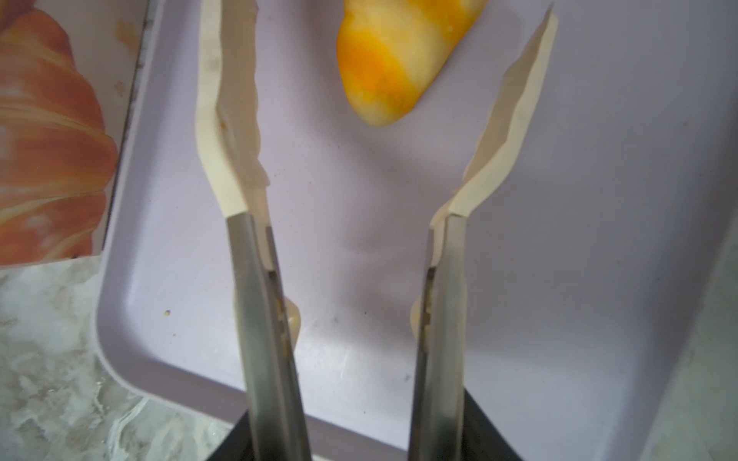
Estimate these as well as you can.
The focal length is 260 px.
(1) my fingertips and the flat lilac rectangular tray at [359, 191]: how far apart (millimeters)? Return JSON.
Solution: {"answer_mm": 76}
(2) tcp to the glossy yellow-and-cream striped roll at [399, 60] along the approach axis, how far
(in millimeters) Return JSON.
Solution: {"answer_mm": 55}
(3) What left-right and up-down translation of the end effector aligns it with the glossy yellow-and-cream striped roll at [399, 60], leaving depth alone (millimeters)? Return JSON. Count right and up as positive.
Solution: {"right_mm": 15, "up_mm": 97}
